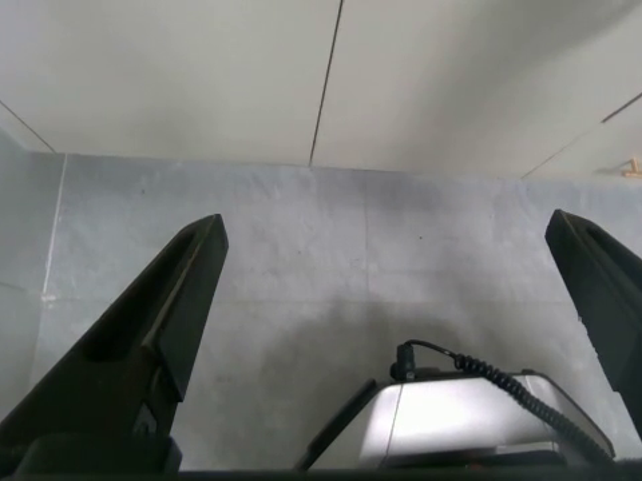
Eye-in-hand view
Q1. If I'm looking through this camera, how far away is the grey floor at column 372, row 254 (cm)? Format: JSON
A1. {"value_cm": 75.9}

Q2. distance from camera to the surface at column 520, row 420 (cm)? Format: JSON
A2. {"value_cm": 55.2}

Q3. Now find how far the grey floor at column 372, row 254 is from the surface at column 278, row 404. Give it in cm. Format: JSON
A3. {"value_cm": 29.8}

